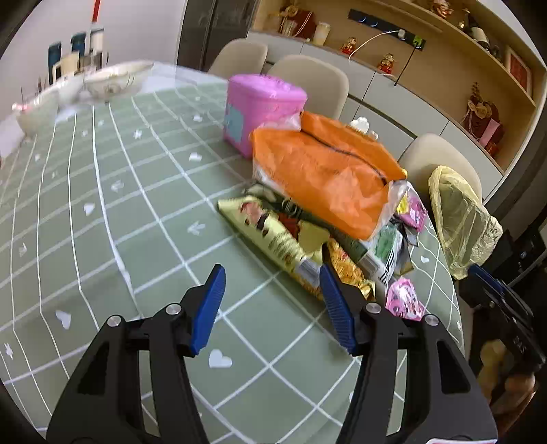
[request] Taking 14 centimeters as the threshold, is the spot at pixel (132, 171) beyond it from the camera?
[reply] Yep
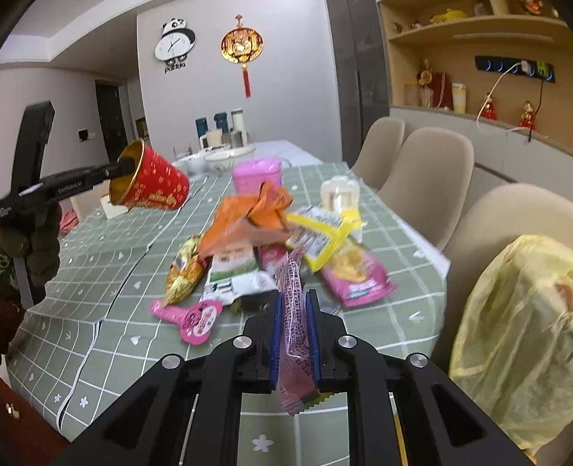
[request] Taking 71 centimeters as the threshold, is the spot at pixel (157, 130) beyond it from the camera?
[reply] Yep
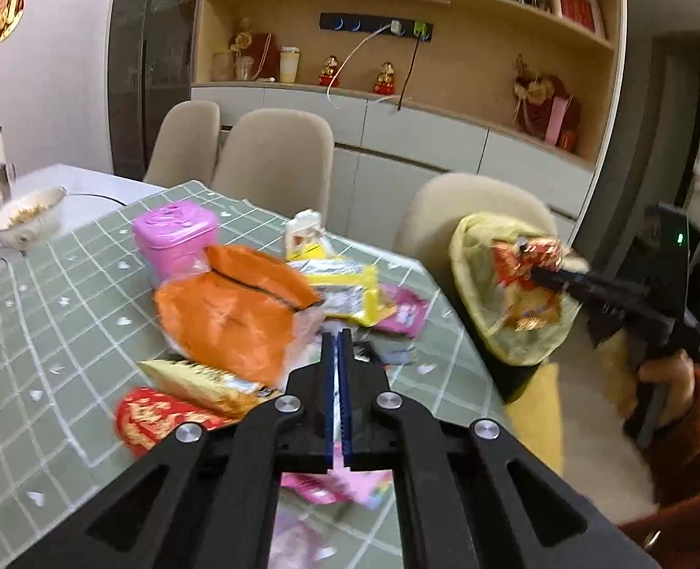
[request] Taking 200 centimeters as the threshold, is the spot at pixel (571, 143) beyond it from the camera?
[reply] Nope
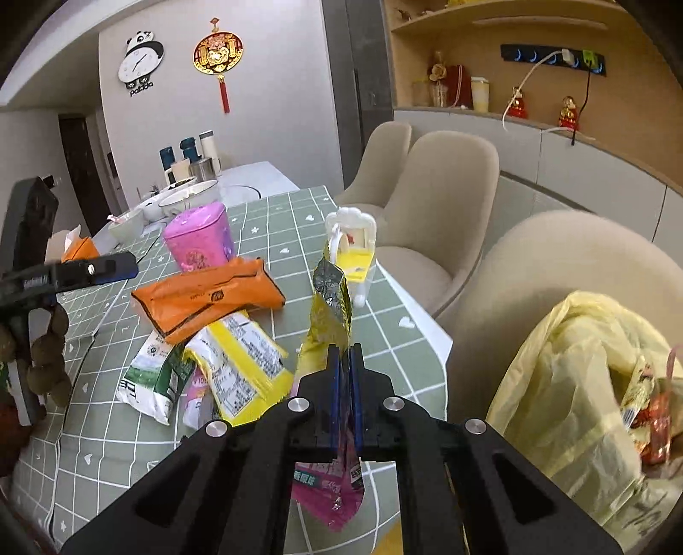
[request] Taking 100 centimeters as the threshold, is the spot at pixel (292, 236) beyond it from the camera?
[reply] Nope
